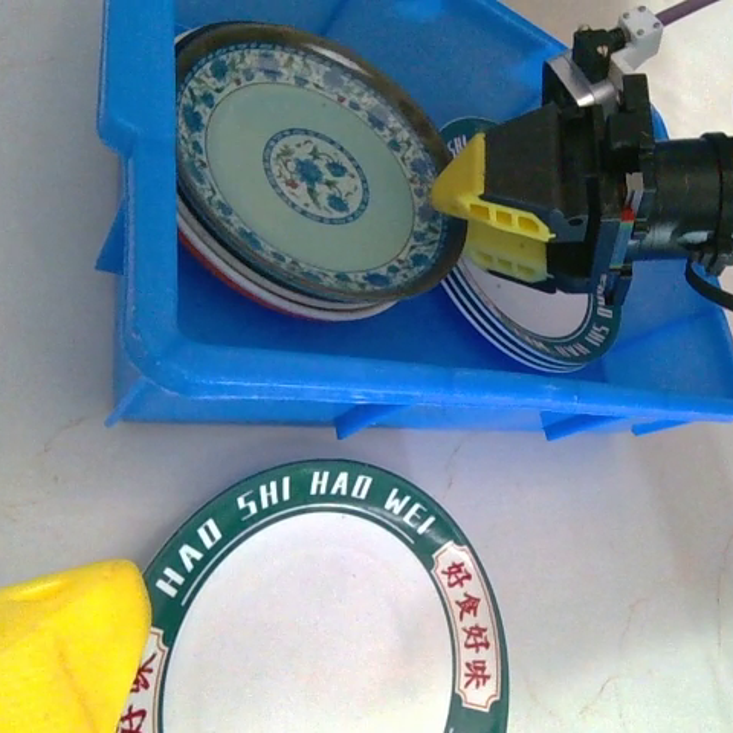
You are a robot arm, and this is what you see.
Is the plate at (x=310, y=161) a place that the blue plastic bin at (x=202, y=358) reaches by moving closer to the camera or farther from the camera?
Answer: Farther.
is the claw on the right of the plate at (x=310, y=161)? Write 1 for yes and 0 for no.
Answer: 1
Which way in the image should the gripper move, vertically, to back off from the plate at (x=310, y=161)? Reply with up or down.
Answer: Down.
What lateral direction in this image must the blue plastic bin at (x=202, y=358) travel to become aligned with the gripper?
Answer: Right.
